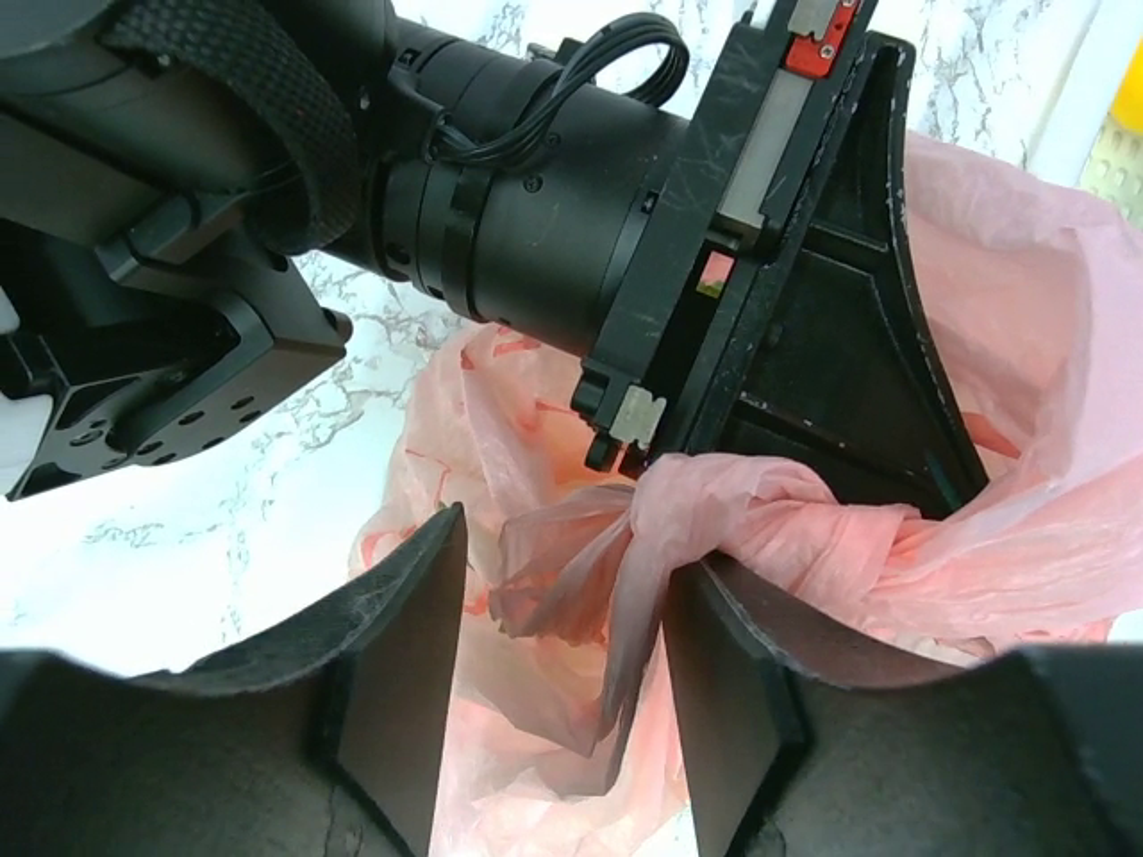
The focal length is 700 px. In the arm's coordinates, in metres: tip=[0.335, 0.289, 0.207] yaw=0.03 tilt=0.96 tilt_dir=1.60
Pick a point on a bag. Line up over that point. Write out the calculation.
Bag: pixel (1029, 266)
Spot straight below the gripper: (559, 526)
Gap right in the image ≈ 0.097 m
Gap up in the image ≈ 0.052 m
Image right, in the arm's axes = (cos(yaw), sin(yaw)) = (cos(0.03), sin(0.03)) = (1.000, 0.030)
Image up, in the arm's axes = (-sin(yaw), cos(yaw)) = (-0.030, 1.000)
Move = gap right · image right + gap up · image up = 0.097 · (1.000, 0.030) + 0.052 · (-0.030, 1.000) = (0.095, 0.055) m
Target = tip + move = (0.335, 0.289) + (0.095, 0.055) = (0.430, 0.344) m
Distance to move = √(0.095² + 0.055²) = 0.110 m
Lined up before the move (within 0.02 m)? 0.110 ≥ 0.02, so no
